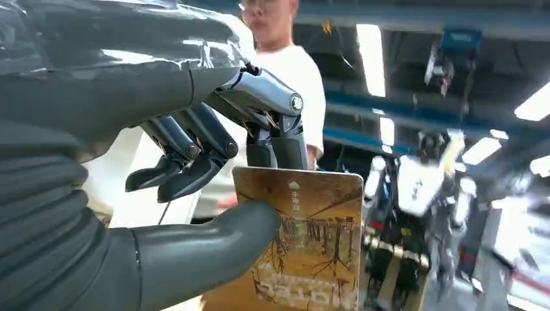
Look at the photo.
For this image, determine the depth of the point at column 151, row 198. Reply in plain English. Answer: The point at column 151, row 198 sits 56.7 cm from the camera.
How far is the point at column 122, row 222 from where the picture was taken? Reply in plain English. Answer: In camera coordinates, the point at column 122, row 222 has a depth of 52.3 cm.
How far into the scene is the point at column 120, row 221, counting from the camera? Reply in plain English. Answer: The estimated depth of the point at column 120, row 221 from the camera is 51.7 cm.
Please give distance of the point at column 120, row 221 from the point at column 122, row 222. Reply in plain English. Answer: The point at column 120, row 221 and the point at column 122, row 222 are 0.6 cm apart.
